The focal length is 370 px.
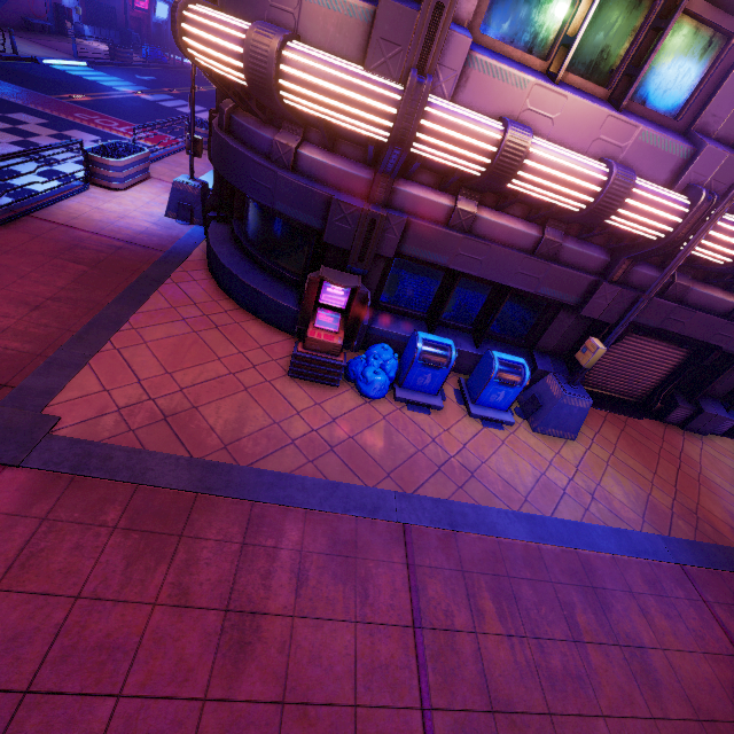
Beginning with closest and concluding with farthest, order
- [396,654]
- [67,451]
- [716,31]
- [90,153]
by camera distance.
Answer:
[396,654] < [67,451] < [716,31] < [90,153]

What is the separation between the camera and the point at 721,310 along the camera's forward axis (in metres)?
8.13

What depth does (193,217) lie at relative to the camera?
412 inches

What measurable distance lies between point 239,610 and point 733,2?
10117mm

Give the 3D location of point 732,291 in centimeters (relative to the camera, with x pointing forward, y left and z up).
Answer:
(805, -801, 165)

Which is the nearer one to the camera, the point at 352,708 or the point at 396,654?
the point at 352,708

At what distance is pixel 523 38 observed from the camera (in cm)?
560

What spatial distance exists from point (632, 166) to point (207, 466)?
320 inches

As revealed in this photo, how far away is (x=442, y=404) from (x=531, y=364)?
2.86 meters

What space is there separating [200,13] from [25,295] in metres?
5.43

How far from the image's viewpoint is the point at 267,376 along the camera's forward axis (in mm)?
6684

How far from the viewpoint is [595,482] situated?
283 inches

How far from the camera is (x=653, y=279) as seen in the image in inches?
301

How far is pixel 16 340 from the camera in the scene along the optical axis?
18.5 ft

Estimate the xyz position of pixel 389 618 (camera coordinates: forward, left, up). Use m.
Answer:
(4.23, -0.26, -2.90)

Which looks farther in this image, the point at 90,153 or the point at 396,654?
the point at 90,153

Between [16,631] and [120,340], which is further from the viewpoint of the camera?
[120,340]

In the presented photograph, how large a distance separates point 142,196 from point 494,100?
10.3 meters

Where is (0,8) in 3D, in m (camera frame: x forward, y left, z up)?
(24.80, 24.76, 24.22)

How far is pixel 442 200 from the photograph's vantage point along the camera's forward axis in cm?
664

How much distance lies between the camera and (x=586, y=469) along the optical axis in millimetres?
7410

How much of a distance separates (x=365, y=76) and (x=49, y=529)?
6648mm

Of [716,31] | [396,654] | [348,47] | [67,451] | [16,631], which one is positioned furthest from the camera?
[716,31]
